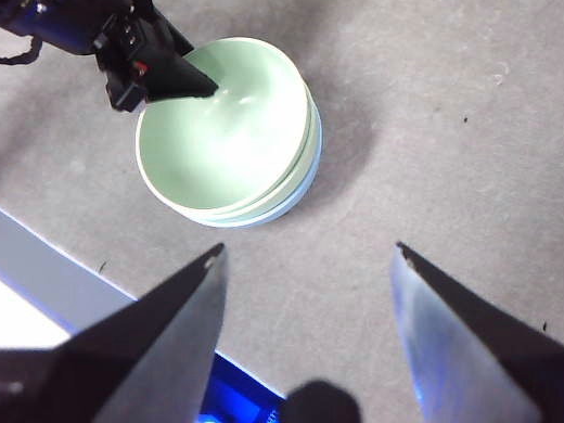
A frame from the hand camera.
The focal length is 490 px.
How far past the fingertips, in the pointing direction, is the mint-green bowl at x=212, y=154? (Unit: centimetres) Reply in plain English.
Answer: The axial distance from the jaws to the mint-green bowl at x=212, y=154 is 26.5 cm.
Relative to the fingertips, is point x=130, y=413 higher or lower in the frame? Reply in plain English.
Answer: Point x=130, y=413 is lower in the frame.
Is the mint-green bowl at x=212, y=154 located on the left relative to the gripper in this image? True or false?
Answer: true
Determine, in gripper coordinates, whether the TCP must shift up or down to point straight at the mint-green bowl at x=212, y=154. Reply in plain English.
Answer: In the end effector's frame, pointing straight at the mint-green bowl at x=212, y=154 requires the gripper to move down.
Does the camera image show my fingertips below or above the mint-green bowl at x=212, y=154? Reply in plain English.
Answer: The fingertips appear below the mint-green bowl at x=212, y=154 in the camera image.
